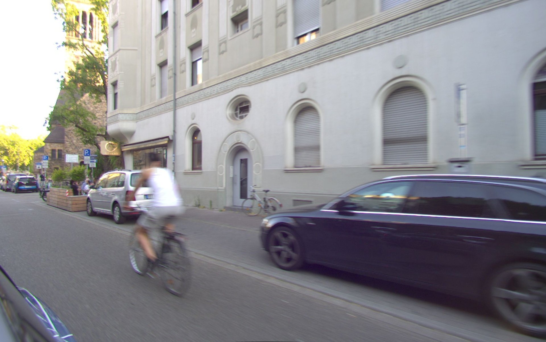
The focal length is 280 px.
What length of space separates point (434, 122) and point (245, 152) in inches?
259

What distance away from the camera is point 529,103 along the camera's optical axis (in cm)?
541

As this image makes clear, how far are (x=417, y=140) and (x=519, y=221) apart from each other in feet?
15.5

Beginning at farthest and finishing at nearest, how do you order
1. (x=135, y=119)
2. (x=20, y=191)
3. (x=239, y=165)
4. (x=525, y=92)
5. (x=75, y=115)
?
(x=75, y=115) → (x=20, y=191) → (x=135, y=119) → (x=239, y=165) → (x=525, y=92)

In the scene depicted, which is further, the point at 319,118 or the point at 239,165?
the point at 239,165

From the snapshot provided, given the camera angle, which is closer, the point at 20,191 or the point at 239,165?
the point at 239,165

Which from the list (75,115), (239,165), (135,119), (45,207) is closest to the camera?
(239,165)

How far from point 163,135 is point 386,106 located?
37.5 ft

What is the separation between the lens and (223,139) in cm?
1155

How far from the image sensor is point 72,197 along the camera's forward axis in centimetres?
1190

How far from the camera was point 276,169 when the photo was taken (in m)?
9.57

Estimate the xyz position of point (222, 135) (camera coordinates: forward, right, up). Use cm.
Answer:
(1154, -187, 137)

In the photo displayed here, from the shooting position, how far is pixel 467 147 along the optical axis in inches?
229

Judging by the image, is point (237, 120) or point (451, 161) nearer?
point (451, 161)

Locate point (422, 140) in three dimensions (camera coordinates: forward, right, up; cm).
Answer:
(684, 369, 69)

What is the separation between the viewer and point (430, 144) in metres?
6.68

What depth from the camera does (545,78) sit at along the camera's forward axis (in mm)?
5436

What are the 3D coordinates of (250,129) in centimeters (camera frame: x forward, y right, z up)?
(1045, -68, 144)

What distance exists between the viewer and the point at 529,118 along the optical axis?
212 inches

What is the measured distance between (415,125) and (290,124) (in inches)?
149

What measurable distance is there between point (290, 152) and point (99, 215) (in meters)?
7.42

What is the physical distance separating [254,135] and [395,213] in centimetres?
641

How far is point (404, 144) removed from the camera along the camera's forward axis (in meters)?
7.12
